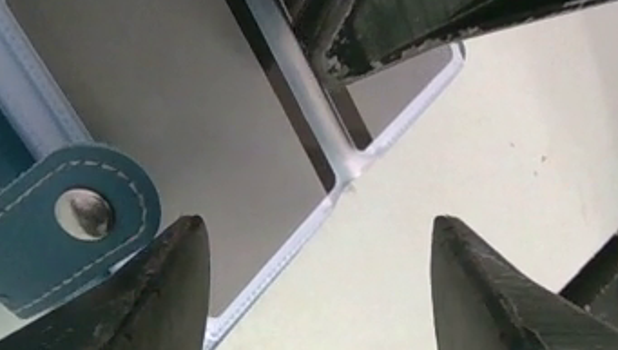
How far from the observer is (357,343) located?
9.18 inches

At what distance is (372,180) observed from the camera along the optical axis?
0.238 m

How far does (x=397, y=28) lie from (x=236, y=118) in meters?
0.044

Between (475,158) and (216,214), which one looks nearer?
(216,214)

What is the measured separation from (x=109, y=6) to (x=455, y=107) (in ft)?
0.472

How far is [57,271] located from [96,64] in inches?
1.83

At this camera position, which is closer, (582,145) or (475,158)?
(475,158)

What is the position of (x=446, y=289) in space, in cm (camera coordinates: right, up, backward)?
(2.2, -1.8, -12.6)

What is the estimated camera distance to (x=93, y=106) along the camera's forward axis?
159 millimetres

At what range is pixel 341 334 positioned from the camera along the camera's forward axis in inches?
8.98

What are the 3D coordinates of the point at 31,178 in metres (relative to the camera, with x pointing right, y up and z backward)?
(-0.046, 0.000, -0.130)

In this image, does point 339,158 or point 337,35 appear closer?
point 337,35

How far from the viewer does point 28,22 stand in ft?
0.493

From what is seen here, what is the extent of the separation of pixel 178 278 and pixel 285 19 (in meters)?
0.099

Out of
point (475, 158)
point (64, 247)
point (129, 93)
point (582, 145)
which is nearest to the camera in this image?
point (64, 247)

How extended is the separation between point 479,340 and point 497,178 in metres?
0.196

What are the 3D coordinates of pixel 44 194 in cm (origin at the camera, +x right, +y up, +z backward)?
(-4.4, -0.3, -13.0)

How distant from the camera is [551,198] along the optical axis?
32.0 cm

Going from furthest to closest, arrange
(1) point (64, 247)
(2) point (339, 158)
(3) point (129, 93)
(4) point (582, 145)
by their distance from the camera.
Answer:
(4) point (582, 145)
(2) point (339, 158)
(3) point (129, 93)
(1) point (64, 247)

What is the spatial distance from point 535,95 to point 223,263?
0.582 feet

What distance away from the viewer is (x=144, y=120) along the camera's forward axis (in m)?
0.168

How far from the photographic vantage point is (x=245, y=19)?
18.9cm

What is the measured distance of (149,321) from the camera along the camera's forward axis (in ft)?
0.326
